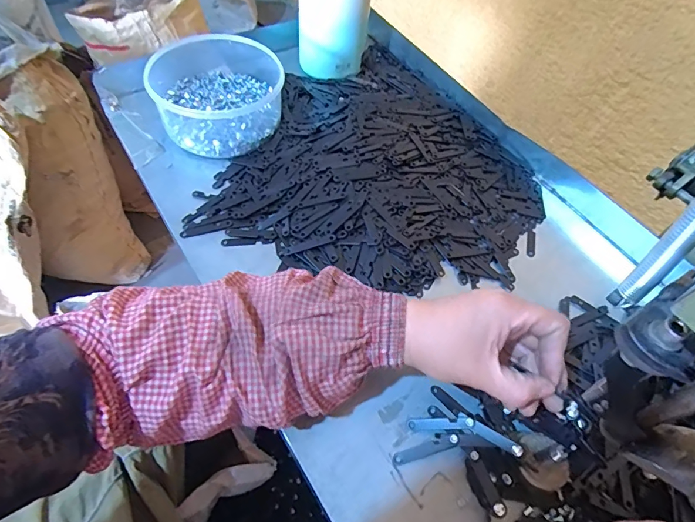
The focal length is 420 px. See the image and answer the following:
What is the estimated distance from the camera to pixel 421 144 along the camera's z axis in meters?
0.507

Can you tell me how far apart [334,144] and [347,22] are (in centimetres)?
17.1

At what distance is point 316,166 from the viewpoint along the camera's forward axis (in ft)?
1.558

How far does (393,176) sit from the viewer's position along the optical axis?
18.54 inches

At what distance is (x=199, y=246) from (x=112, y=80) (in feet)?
0.941

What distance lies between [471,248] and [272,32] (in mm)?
426

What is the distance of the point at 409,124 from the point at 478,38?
1.103 m

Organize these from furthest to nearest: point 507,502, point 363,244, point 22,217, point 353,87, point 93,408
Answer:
1. point 22,217
2. point 353,87
3. point 363,244
4. point 507,502
5. point 93,408

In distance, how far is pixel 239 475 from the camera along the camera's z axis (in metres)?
0.517

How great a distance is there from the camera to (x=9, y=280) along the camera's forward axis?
99.8 centimetres

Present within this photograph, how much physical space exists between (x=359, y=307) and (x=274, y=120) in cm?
31.1

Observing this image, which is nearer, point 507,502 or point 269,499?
point 507,502

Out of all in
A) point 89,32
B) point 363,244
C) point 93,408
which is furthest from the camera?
point 89,32

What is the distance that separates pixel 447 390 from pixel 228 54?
481 mm

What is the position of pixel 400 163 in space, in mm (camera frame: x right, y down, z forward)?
(60, -110, 482)

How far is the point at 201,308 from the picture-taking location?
0.308 meters

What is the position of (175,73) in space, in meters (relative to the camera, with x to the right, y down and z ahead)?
(-0.206, -0.225, 0.508)

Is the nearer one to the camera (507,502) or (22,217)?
(507,502)

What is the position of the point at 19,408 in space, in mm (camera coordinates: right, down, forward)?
(-182, 82, 235)

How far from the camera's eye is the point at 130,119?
52.4 cm

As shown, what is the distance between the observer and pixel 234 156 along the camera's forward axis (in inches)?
19.52

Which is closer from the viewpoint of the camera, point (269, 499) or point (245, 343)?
point (245, 343)

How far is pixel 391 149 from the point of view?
1.613 feet
